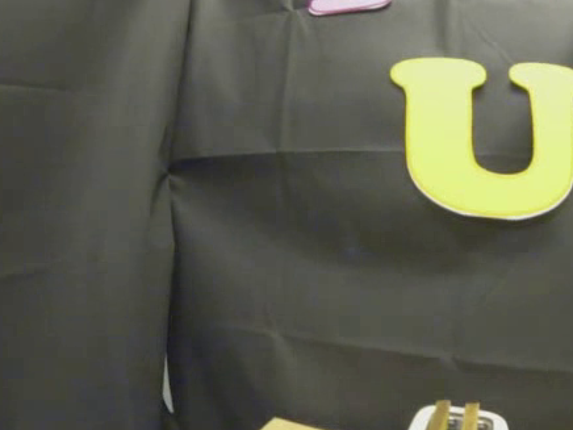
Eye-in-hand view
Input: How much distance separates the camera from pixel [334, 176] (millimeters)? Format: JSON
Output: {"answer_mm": 746}
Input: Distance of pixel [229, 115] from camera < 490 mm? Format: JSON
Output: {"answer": false}
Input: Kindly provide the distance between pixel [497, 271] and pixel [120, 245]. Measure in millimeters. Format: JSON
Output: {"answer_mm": 720}
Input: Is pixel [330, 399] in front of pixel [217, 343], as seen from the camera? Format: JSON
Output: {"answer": true}
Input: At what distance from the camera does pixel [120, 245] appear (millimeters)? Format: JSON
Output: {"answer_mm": 827}
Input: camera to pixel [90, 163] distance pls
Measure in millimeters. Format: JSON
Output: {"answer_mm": 767}
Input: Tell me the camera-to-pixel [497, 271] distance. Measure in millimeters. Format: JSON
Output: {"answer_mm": 603}
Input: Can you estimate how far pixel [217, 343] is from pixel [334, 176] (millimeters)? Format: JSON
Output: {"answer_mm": 471}
